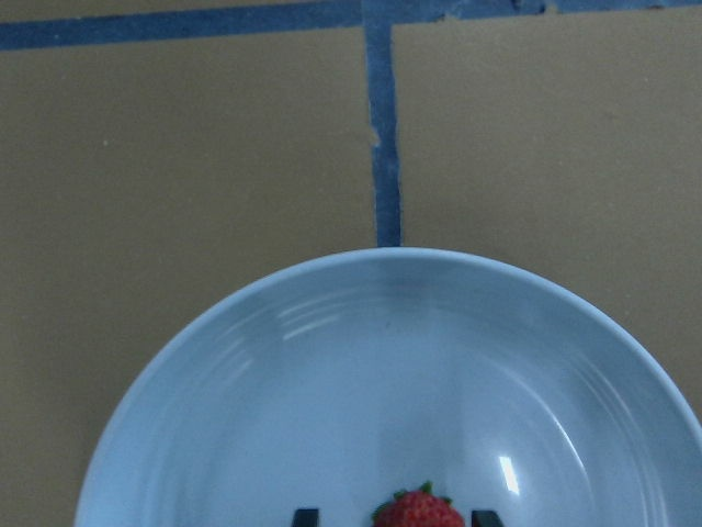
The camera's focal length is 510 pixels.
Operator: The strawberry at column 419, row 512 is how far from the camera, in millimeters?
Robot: 167 millimeters
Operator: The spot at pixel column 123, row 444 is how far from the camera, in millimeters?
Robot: 156 millimeters
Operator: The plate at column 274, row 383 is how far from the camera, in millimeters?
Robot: 170 millimeters
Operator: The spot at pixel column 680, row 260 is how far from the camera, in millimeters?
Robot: 174 millimeters
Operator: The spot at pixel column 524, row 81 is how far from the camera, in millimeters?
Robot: 175 millimeters
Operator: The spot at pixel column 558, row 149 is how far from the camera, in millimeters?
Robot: 175 millimeters
